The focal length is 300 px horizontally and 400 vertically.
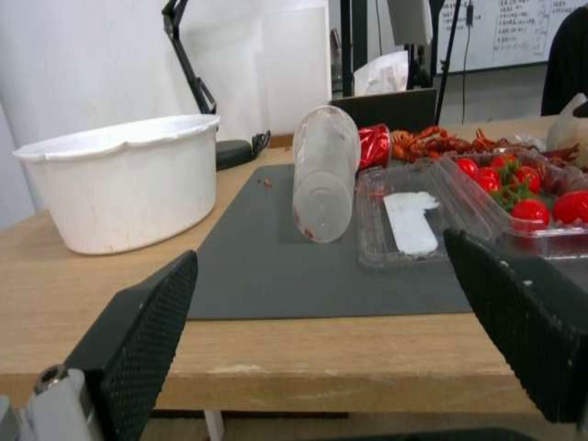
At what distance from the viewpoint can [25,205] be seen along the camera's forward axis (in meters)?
0.793

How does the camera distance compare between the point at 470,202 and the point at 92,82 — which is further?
the point at 92,82

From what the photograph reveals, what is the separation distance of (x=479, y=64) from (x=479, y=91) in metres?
0.263

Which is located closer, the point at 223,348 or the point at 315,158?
the point at 223,348

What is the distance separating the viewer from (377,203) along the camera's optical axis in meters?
0.358

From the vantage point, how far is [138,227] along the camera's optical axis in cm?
32.4

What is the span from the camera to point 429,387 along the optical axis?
0.164 metres

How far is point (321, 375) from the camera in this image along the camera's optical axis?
0.560 feet

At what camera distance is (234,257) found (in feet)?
0.974

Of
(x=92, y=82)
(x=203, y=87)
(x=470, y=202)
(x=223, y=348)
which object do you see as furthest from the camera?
(x=92, y=82)

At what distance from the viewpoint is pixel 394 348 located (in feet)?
0.588

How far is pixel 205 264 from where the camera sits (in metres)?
0.291

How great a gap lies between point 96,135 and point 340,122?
14.00 inches

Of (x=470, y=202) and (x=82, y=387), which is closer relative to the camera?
(x=82, y=387)

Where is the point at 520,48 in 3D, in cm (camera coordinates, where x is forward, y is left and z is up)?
(225.7, -172.1, 100.4)

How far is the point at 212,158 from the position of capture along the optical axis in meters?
0.388

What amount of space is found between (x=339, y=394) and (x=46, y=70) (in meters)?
0.999

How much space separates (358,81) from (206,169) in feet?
1.538

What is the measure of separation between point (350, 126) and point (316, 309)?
0.206m

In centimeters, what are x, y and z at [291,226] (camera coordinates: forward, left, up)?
(34.1, 0.1, -0.1)

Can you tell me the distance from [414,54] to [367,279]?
1.999 m

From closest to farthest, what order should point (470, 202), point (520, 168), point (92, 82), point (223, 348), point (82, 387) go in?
point (82, 387) → point (223, 348) → point (470, 202) → point (520, 168) → point (92, 82)

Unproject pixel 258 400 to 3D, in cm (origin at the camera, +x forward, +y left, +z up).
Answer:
(17.9, 2.0, -7.7)
